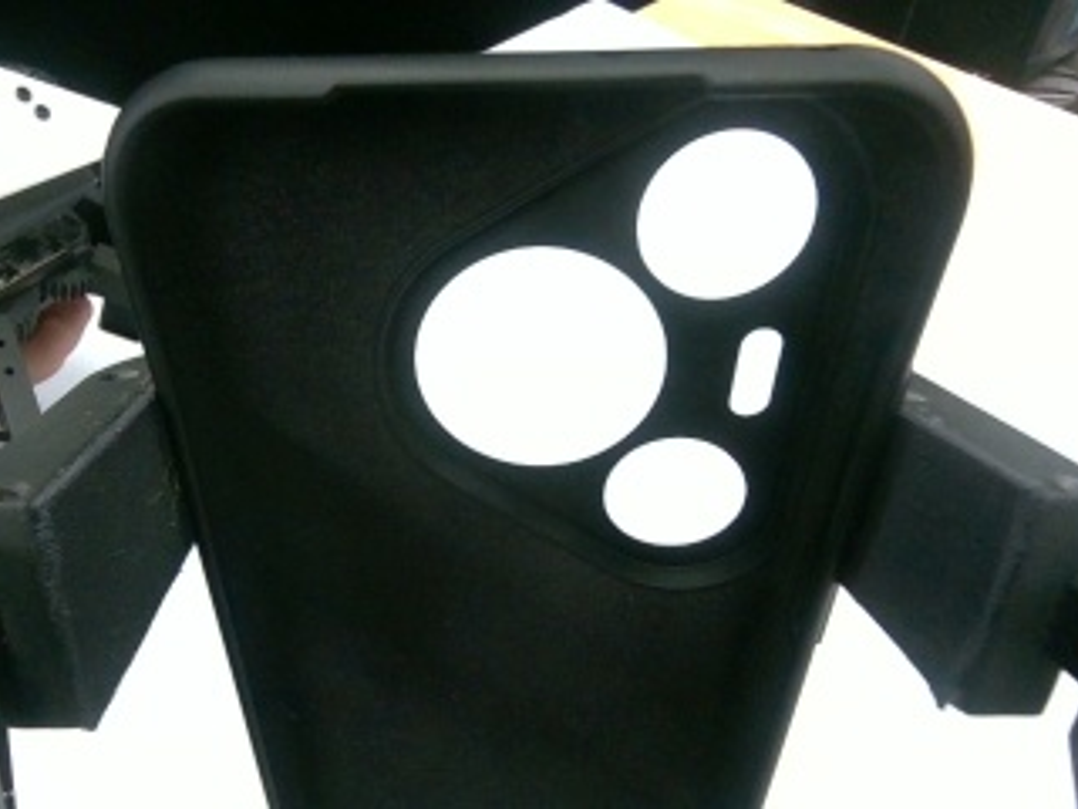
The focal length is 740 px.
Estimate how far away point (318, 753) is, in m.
0.106
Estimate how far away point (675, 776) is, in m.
0.104
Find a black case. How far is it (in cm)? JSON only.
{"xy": [496, 658], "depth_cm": 9.6}
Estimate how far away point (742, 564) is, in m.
0.089
